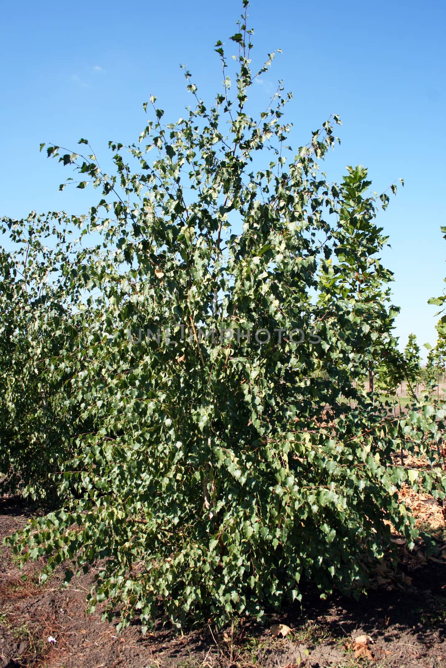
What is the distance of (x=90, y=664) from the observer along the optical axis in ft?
10.9

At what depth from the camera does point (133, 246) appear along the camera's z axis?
3080 mm

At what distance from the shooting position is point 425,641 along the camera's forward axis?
3393 millimetres

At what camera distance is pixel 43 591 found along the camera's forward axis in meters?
4.40

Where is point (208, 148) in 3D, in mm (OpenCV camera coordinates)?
(-103, -1305, 3424)

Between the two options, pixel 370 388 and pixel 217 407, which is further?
pixel 370 388

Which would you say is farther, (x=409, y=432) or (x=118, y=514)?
(x=118, y=514)

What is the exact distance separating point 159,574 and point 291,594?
1074 mm

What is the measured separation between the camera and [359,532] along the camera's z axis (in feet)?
10.1

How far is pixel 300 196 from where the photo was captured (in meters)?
3.25

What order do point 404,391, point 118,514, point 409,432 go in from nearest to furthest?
point 409,432
point 118,514
point 404,391

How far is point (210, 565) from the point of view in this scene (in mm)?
3205

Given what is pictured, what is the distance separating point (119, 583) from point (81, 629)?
0.83 m

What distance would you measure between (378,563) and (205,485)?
2.07 meters

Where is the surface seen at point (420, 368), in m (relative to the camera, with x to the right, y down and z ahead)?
(5.36, 0.92, 13.19)

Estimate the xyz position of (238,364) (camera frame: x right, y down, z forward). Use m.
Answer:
(0.09, 0.19, 2.99)

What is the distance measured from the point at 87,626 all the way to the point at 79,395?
74.3 inches

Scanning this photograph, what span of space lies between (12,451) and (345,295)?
4.93 m

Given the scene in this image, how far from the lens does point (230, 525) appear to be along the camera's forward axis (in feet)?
10.2

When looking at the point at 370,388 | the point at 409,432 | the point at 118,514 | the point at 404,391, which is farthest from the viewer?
the point at 404,391

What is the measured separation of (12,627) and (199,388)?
8.25 ft

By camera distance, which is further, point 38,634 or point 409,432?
point 38,634

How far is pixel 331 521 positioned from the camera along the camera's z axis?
3.31 metres
